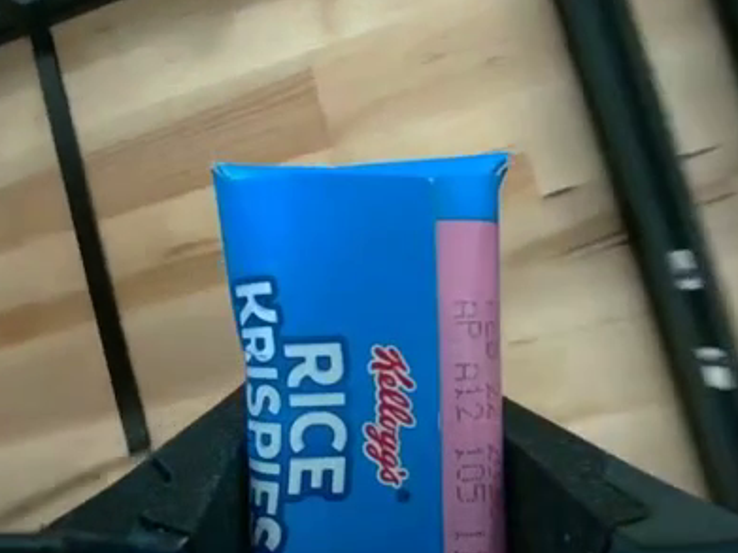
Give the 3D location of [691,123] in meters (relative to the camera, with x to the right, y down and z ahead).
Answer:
(0.119, -0.057, 0.242)

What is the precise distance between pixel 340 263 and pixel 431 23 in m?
0.219

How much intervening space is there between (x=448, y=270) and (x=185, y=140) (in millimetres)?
224

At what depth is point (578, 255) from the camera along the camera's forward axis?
0.253 meters

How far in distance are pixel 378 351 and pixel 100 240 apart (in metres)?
0.234

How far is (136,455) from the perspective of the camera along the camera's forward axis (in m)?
0.262

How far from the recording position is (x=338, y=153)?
0.264m

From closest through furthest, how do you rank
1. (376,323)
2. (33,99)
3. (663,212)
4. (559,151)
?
1. (376,323)
2. (663,212)
3. (559,151)
4. (33,99)

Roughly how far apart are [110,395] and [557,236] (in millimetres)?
205

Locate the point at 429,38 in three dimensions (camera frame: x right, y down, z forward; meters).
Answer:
(0.025, -0.100, 0.264)

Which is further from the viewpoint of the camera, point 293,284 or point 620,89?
point 620,89

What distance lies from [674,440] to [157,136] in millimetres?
250

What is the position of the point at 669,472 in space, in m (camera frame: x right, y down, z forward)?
(0.115, 0.076, 0.244)

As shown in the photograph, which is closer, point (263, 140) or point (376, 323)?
point (376, 323)

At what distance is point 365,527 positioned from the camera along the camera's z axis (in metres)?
0.072

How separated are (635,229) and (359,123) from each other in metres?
0.117

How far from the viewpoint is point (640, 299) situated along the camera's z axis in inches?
9.86

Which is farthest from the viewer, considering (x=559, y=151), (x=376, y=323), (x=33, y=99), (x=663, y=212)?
(x=33, y=99)

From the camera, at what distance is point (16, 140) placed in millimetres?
277

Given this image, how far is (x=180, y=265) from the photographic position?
10.50 inches

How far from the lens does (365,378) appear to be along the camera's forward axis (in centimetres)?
7.4

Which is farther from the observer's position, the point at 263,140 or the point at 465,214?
the point at 263,140

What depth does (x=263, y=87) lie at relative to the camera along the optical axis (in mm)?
269
